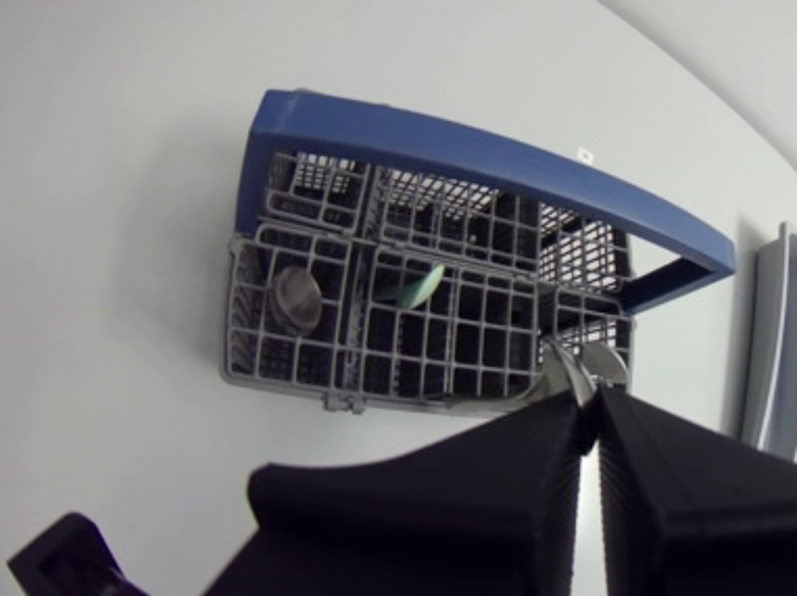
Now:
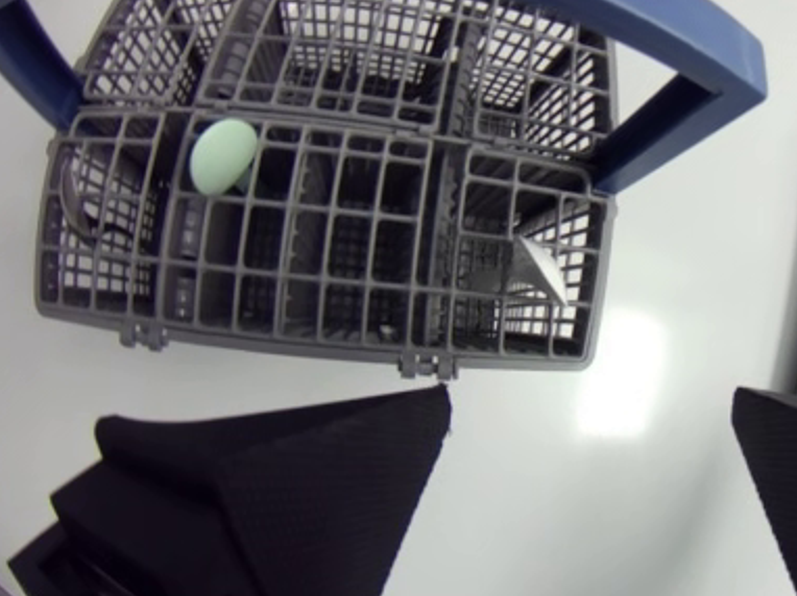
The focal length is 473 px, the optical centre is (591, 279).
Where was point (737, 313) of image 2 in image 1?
[689, 392]
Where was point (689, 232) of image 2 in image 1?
[652, 333]
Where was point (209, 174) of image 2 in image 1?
[418, 297]
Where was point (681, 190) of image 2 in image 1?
hidden
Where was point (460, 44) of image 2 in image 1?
[536, 214]
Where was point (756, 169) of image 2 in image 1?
hidden
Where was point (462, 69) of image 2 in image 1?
[538, 231]
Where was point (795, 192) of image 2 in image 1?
[728, 298]
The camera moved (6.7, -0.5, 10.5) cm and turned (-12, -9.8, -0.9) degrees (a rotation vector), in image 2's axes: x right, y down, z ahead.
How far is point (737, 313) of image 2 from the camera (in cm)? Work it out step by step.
Same point in image 1: (689, 392)
Lens distortion: small
With the camera's turn undone = (689, 392) rotated by (12, 9.8, 0.9) degrees = (772, 296)
Disparity in x = 772 − 737 = 35 px
Pixels from centre = 772 − 591 = 181 px
Depth = (focal length × move right − pixels from centre × move ahead) ÷ disparity = (473 × 6.7 − 181 × 10.5) ÷ 35 = (3169.1 − 1900.5) ÷ 35 = 1268.6 ÷ 35 = 36.2 cm
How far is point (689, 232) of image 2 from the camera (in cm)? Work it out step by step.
Same point in image 1: (652, 333)
Lens distortion: small
With the camera's turn undone = (652, 333) rotated by (12, 9.8, 0.9) degrees = (737, 235)
Disparity in x = 737 − 689 = 48 px
Pixels from centre = 737 − 591 = 146 px
Depth = (focal length × move right − pixels from centre × move ahead) ÷ disparity = (473 × 6.7 − 146 × 10.5) ÷ 48 = (3169.1 − 1533) ÷ 48 = 1636.1 ÷ 48 = 34.1 cm
